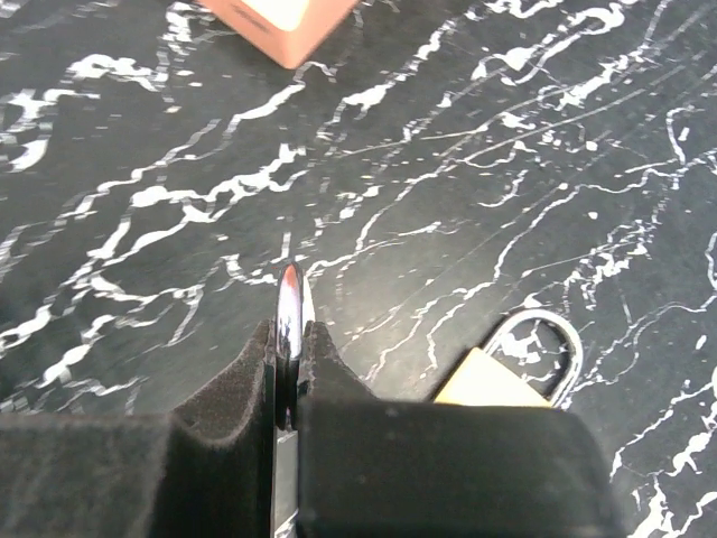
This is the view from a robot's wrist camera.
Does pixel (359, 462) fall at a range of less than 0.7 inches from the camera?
no
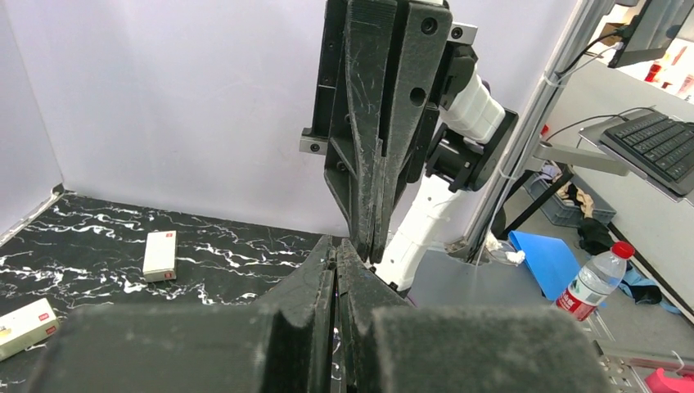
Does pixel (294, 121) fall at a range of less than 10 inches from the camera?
no
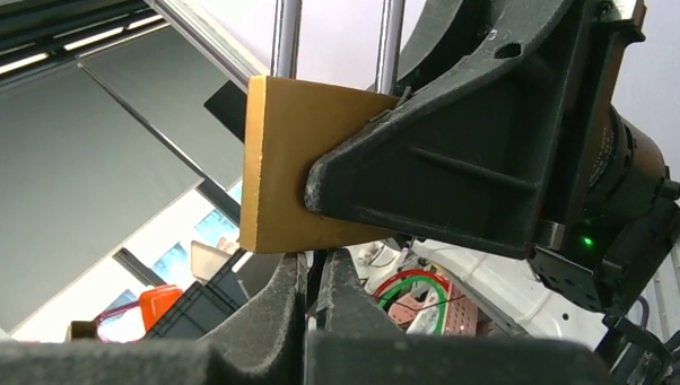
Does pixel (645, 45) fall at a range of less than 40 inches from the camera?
yes
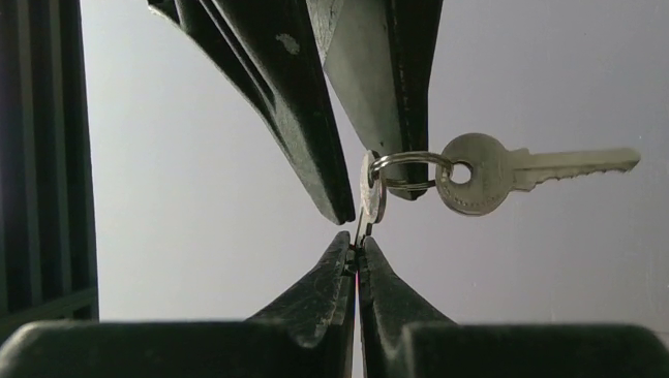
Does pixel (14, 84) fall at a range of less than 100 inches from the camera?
yes
